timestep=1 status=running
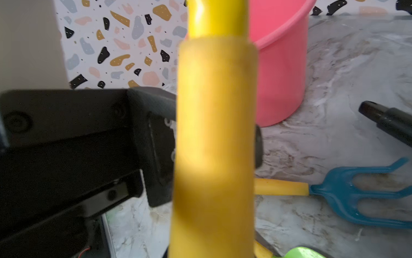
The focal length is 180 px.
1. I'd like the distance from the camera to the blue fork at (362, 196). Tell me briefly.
Roughly 231 millimeters.
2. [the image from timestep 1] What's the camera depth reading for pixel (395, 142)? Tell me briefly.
The depth is 253 millimeters.
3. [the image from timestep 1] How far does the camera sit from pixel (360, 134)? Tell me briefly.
Roughly 279 millimeters.
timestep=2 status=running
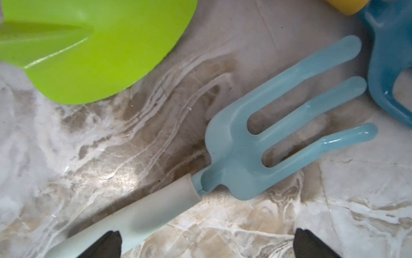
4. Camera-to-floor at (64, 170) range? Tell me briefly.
120 millimeters, roughly.
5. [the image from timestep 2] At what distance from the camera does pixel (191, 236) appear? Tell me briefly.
About 136 millimeters from the camera.
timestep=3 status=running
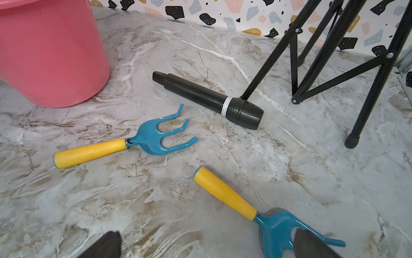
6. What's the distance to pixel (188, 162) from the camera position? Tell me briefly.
Depth: 307 millimeters.
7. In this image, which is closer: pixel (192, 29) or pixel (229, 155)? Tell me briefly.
Pixel (229, 155) is closer.
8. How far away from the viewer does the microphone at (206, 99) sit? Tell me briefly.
Somewhere near 349 millimeters.
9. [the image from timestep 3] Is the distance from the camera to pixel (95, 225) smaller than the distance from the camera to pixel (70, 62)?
Yes
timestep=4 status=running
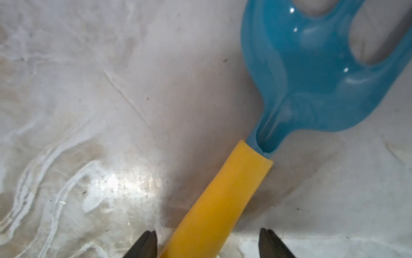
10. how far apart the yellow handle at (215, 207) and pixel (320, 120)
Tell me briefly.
I'd say 64 millimeters.
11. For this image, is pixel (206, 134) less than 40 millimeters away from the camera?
No
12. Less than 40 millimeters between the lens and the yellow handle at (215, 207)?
No
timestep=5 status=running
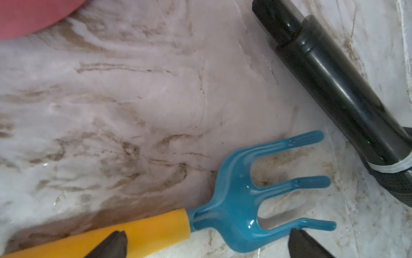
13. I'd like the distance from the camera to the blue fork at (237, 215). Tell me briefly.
Looks like 132 millimeters.
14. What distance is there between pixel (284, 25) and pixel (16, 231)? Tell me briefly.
My estimate is 201 millimeters.
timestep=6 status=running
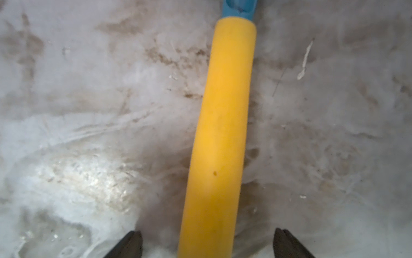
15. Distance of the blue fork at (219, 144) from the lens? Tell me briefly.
Approximately 72 millimeters.
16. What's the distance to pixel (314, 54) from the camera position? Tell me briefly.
Around 92 millimeters.
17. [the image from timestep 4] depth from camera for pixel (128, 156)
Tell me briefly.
Approximately 96 millimeters.
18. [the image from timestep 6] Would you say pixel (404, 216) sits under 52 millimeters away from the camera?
No
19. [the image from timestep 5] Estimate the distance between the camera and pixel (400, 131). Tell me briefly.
Estimated at 148 millimeters.
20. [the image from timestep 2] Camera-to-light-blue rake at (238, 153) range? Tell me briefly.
117 millimeters, roughly.
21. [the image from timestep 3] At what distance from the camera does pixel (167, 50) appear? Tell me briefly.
465 millimeters.
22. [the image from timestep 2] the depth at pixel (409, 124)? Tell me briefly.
Around 129 millimeters.
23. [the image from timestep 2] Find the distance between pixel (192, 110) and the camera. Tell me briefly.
120 millimeters or so.
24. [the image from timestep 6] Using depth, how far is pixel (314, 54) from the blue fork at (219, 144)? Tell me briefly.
Around 66 millimeters, point to point.
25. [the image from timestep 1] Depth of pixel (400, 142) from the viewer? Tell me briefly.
It's roughly 250 millimeters from the lens.
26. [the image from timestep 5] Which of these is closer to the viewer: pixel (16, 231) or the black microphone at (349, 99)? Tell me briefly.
Pretty sure it's pixel (16, 231).
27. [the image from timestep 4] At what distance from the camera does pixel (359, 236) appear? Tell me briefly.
Roughly 103 millimeters from the viewpoint.
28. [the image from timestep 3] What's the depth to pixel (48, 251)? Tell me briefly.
I'd estimate 233 millimeters.
